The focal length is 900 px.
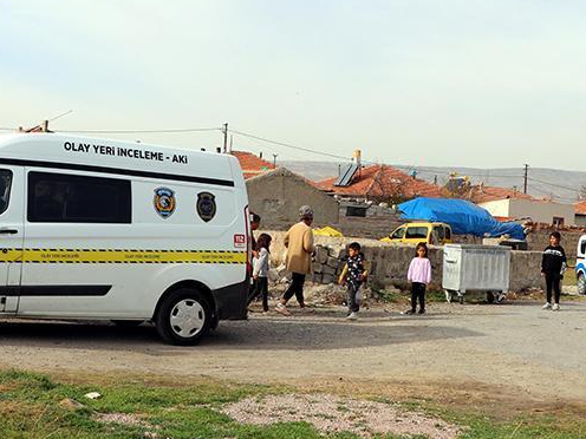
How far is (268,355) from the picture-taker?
34.0ft

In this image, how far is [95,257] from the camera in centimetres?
1015

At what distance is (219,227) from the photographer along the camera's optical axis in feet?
35.7

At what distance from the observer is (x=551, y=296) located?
59.4 ft

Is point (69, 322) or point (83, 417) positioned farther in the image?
point (69, 322)

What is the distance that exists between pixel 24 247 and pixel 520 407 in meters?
5.39

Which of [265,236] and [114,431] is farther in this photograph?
[265,236]

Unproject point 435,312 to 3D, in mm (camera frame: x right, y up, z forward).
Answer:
(2568, -1676, 16485)

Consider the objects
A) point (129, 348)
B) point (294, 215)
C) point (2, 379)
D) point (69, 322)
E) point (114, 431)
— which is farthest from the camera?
point (294, 215)

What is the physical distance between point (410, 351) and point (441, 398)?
3043mm

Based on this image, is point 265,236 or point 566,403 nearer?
point 566,403

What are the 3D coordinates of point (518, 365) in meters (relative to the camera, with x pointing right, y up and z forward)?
(2.61, -1.69, 10.64)

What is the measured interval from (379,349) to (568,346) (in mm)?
2974

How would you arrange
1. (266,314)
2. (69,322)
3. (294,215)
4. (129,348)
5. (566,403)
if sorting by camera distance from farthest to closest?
(294,215)
(266,314)
(69,322)
(129,348)
(566,403)

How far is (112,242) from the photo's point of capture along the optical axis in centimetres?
1024

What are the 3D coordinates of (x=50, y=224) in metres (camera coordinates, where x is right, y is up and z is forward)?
(-2.70, -0.06, 9.91)

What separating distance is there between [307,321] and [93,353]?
4806mm

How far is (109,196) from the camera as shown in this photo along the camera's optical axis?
10234 millimetres

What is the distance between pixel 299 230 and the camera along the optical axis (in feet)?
47.3

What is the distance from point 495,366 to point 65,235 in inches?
201

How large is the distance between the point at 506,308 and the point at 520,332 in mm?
4311

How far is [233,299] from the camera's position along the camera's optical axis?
10941mm

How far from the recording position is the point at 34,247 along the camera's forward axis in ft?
32.2
